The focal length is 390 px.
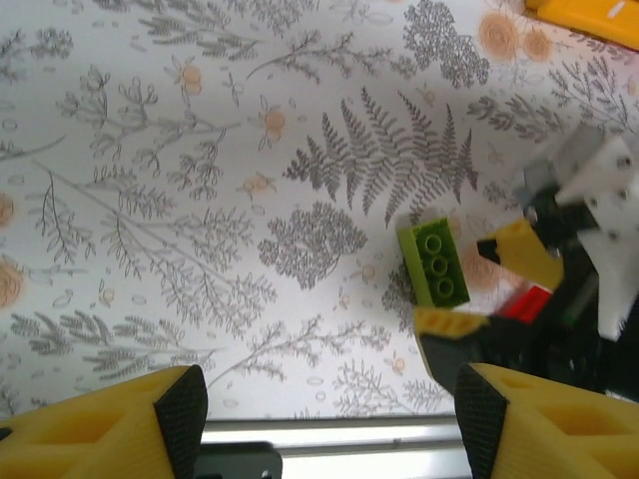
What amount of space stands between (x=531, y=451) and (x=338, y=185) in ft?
0.735

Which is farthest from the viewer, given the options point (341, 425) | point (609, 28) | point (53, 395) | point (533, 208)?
point (609, 28)

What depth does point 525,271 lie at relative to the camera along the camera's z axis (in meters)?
0.260

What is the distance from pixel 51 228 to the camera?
21.5cm

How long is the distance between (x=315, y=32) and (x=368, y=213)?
0.132m

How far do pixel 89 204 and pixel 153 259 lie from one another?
0.047 meters

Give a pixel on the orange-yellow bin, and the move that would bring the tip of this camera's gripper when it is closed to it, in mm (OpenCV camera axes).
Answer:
[589, 15], offset (214, -216, 218)

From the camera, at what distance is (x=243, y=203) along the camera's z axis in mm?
250

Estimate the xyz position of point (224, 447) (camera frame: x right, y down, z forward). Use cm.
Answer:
(-6.0, 12.6, 23.5)

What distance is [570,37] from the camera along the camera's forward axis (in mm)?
351

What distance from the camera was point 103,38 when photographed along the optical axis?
0.227 meters

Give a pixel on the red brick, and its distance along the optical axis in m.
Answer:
(527, 299), 0.305 m

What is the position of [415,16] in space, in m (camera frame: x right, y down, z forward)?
(0.072, -0.173, 0.298)

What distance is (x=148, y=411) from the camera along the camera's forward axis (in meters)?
0.068

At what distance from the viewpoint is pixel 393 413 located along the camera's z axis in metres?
0.279

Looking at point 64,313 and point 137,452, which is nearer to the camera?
point 137,452

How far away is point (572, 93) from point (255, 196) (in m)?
0.305

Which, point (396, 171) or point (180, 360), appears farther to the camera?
point (396, 171)

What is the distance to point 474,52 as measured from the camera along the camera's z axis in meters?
0.315
